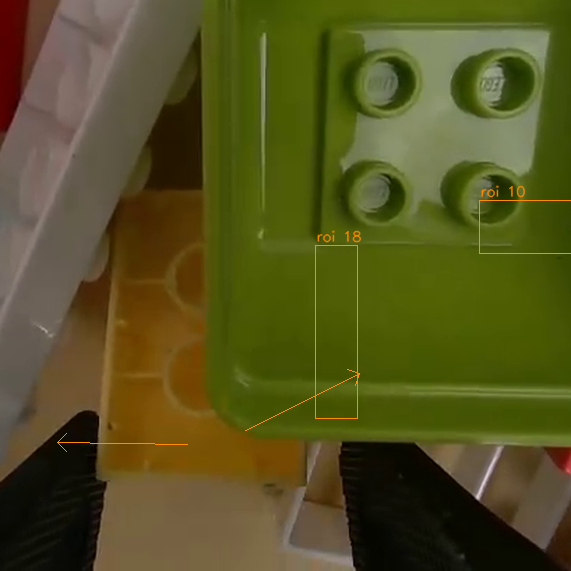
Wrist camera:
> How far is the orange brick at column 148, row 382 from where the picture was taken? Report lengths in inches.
about 3.4 inches
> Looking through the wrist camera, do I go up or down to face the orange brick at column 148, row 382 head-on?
up
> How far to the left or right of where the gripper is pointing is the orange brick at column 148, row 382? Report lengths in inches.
left: 0.5 inches
